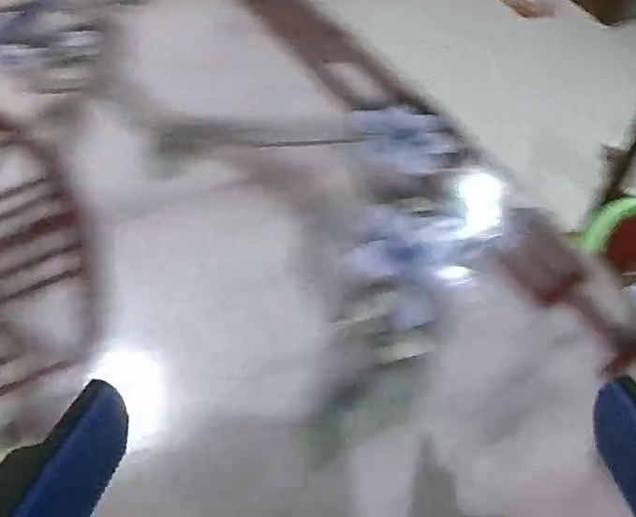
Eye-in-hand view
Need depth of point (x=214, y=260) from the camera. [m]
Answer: Roughly 0.291 m.
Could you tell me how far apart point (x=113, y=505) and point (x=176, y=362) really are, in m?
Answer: approx 0.072 m
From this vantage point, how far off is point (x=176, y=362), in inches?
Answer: Depth: 10.0 in.
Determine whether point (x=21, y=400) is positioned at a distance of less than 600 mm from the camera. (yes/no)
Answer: Yes
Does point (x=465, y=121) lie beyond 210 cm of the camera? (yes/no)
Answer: No
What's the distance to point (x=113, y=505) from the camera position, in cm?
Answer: About 21.3 cm from the camera.
